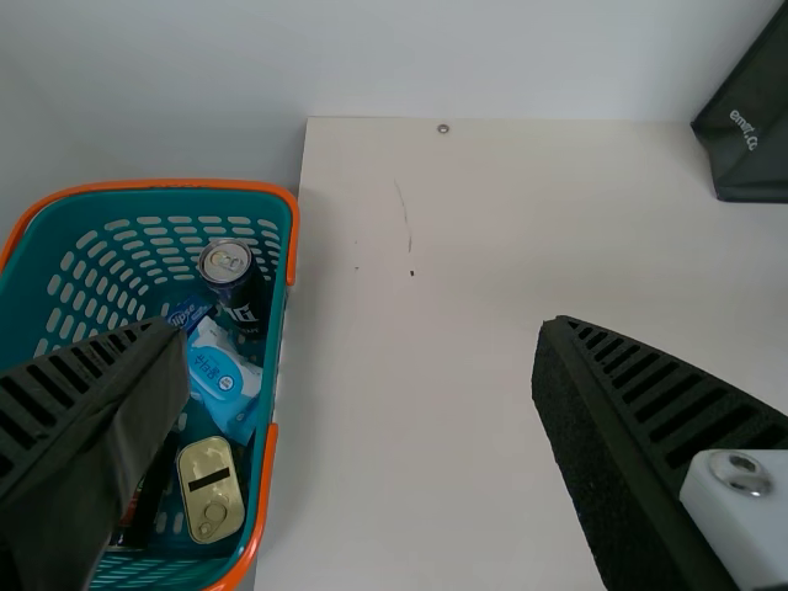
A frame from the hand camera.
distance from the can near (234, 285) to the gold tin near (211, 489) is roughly 8.3 in
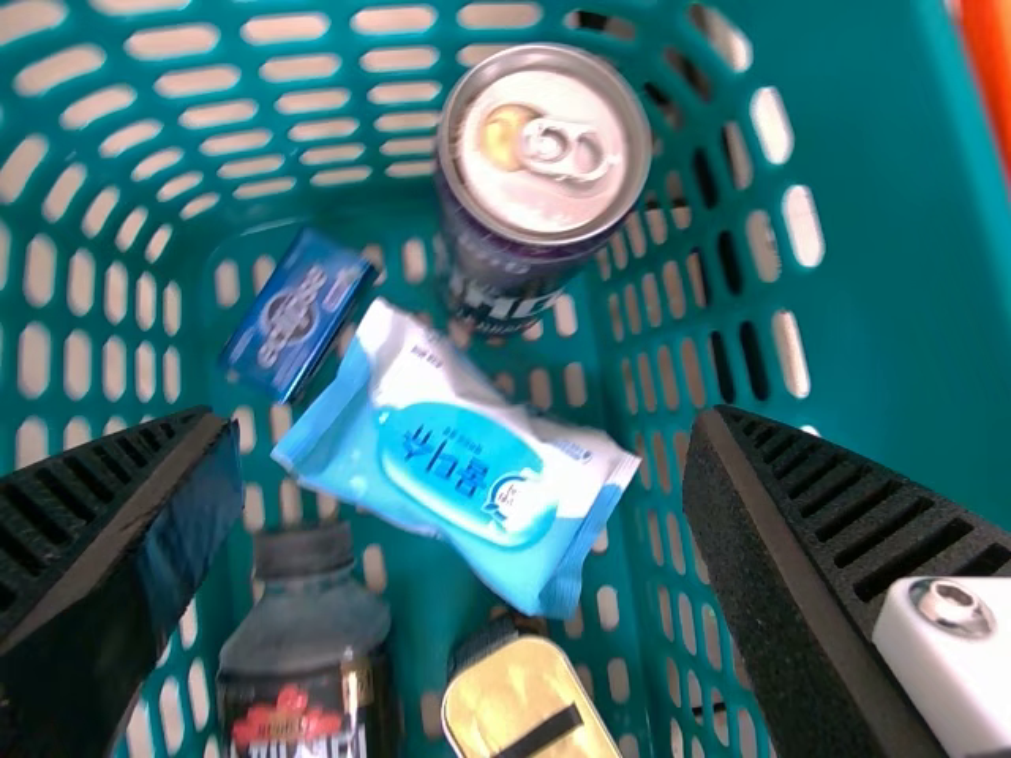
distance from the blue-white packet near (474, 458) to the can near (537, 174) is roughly 4.8 in
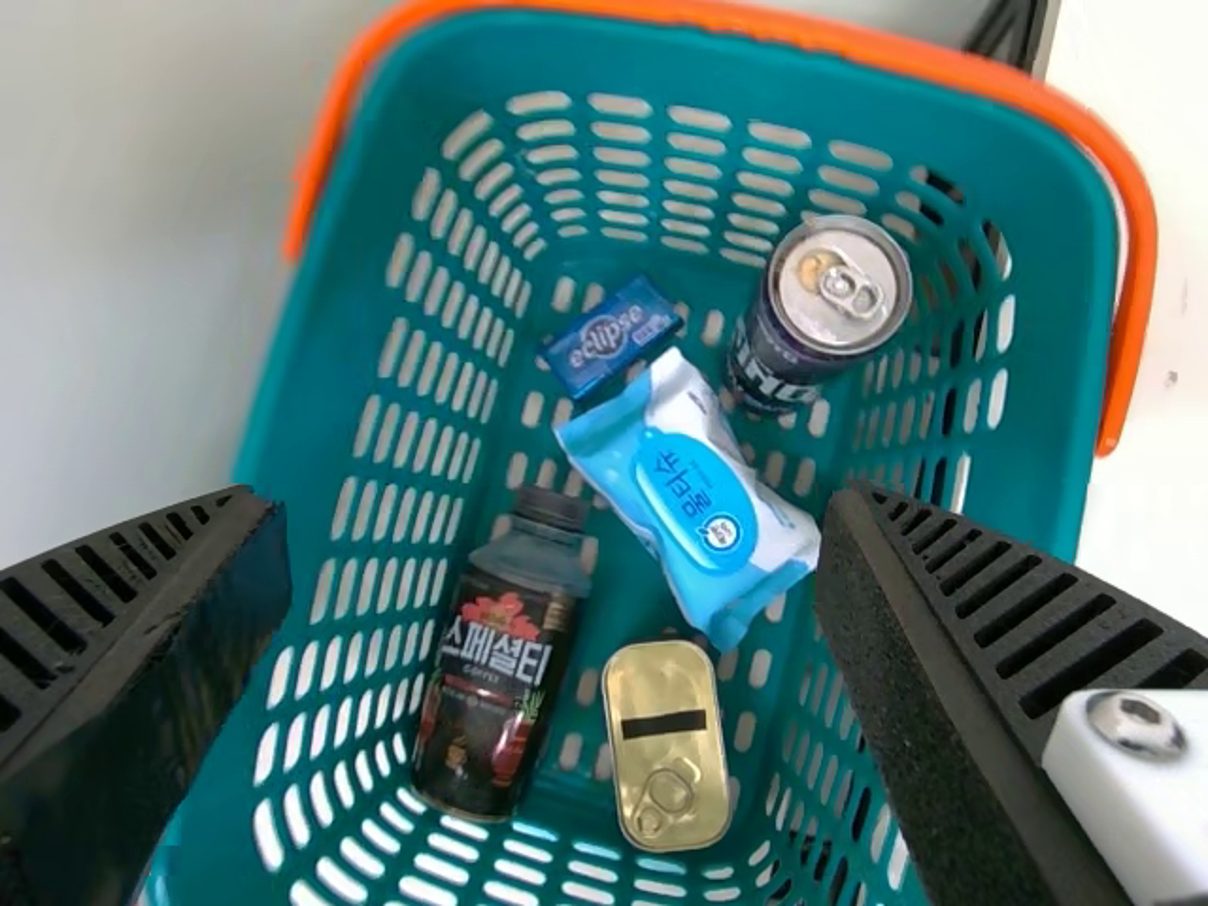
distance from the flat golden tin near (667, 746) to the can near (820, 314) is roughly 8.8 in
